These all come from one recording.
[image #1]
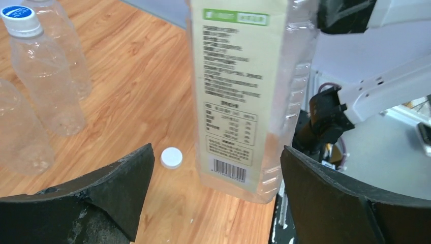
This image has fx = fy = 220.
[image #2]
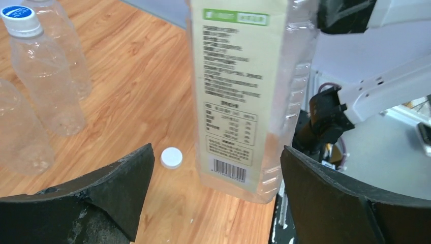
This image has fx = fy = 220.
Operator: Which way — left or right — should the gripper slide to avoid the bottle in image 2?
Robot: Right
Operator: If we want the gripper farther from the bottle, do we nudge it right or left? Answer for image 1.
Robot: Right
